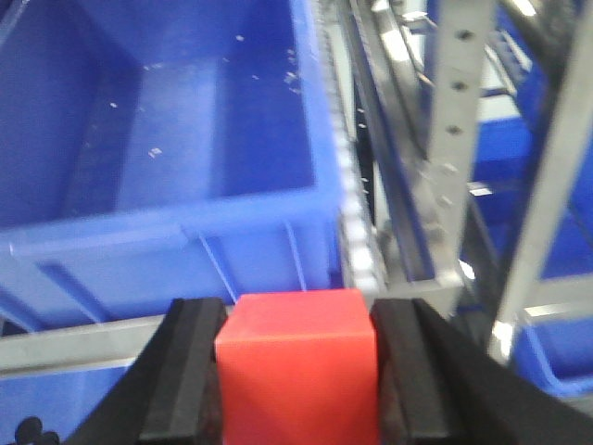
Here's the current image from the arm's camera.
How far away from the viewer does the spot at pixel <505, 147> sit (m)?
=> Its depth is about 1.196m.
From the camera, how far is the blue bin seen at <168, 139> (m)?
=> It's about 0.635m away.
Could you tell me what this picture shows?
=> A dark gripper holds a red block-like object in front of blue plastic bins on a metal rack with perforated posts.
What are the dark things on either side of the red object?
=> The gripper's fingers
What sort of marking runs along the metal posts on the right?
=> They have rows of evenly spaced holes along their length.
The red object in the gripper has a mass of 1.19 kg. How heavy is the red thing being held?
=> The red object has a mass of 1.19 kg.
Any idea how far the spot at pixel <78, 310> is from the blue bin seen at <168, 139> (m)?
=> 0.274m or so.
